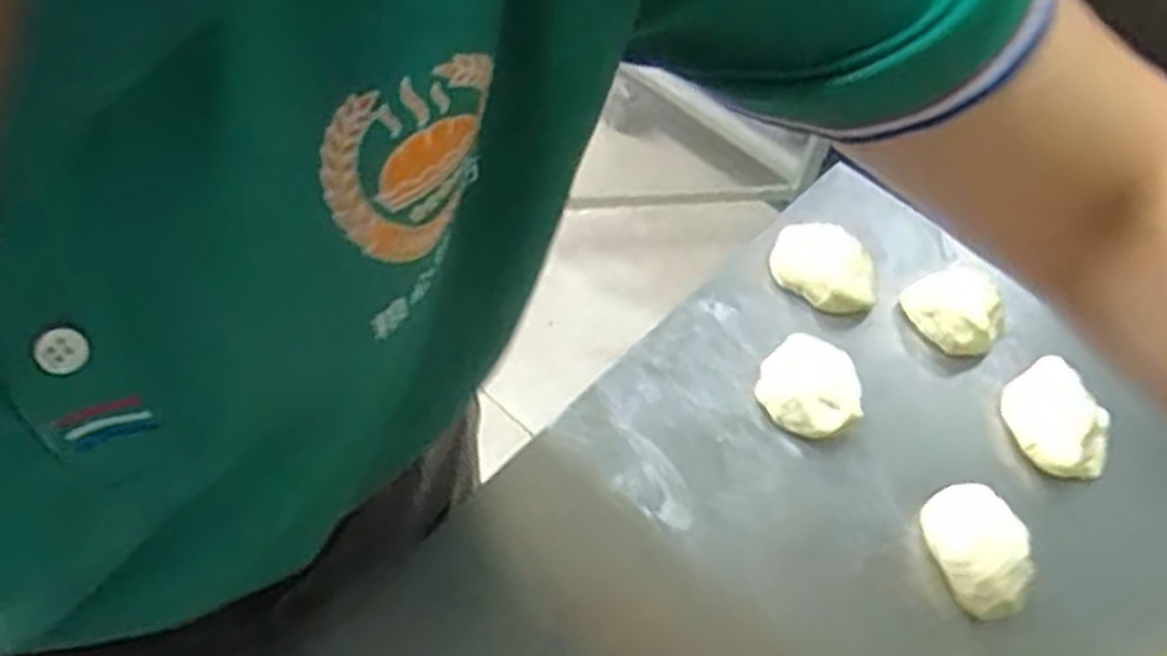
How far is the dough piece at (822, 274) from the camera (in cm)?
66.9
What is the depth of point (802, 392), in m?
0.60
